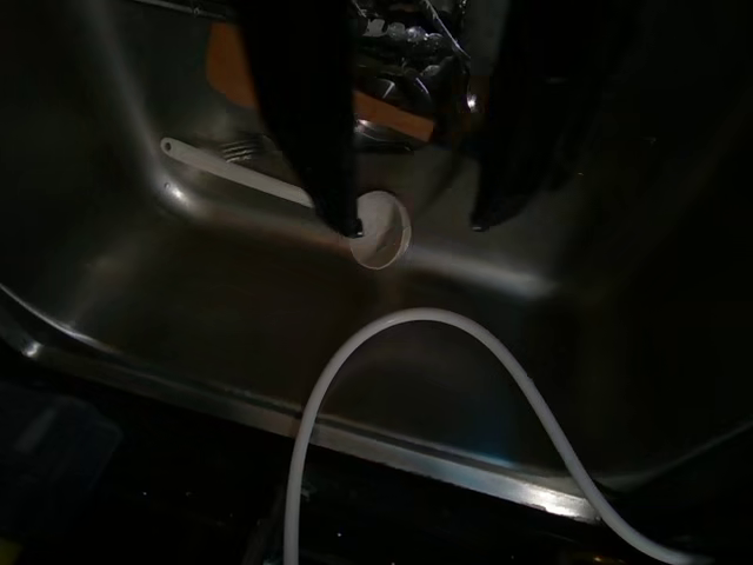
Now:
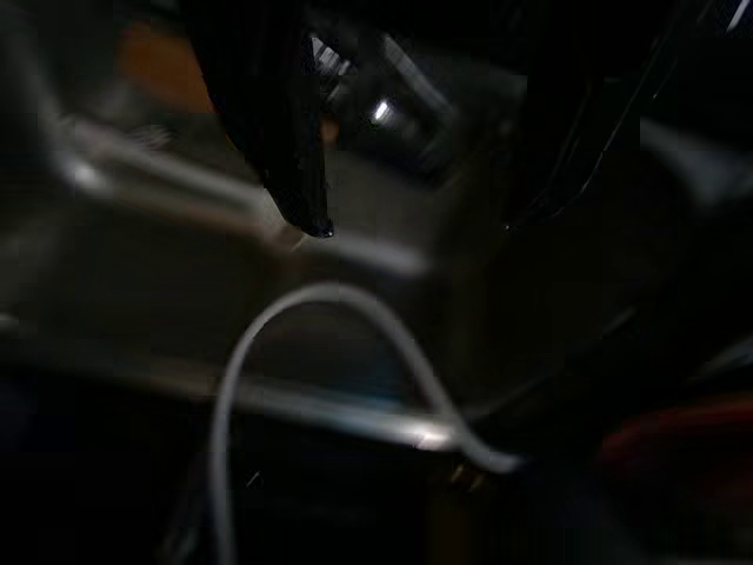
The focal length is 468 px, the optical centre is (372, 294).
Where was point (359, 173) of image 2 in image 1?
[463, 177]
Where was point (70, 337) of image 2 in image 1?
[153, 362]
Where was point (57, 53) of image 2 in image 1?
[150, 74]
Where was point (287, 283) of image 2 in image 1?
[382, 308]
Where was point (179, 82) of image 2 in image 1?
hidden
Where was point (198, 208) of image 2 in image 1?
[288, 228]
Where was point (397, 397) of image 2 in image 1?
[512, 451]
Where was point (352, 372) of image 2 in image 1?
[456, 416]
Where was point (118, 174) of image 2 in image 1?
[211, 196]
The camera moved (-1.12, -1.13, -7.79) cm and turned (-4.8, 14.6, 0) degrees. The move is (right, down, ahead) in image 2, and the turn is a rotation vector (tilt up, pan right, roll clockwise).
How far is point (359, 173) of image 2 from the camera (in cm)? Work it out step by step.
Same point in image 1: (463, 177)
Lens distortion: small
With the camera's turn undone = (463, 177) rotated by (4.8, -14.6, 0) degrees = (343, 137)
Disparity in y = 137 - 173 = -36 px
Pixels from centre = 137 - 294 = -157 px
Depth = (focal length * move down - pixels from centre * move ahead) / disparity = (468 * (-1.13) - (-157) * (-7.79)) / (-36) = (-528.84 - 1223.03) / (-36) = -1751.87 / (-36) = 48.7 cm
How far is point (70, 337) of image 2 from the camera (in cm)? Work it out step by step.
Same point in image 1: (153, 362)
Lens distortion: small
With the camera's turn undone = (153, 362) rotated by (4.8, -14.6, 0) degrees = (-13, 331)
Disparity in x = -13 - 70 = -83 px
Pixels from centre = -13 - 372 = -385 px
Depth = (focal length * move right - pixels from centre * move ahead) / disparity = (468 * (-1.12) - (-385) * (-7.79)) / (-83) = (-524.16 - 2999.15) / (-83) = -3523.31 / (-83) = 42.4 cm
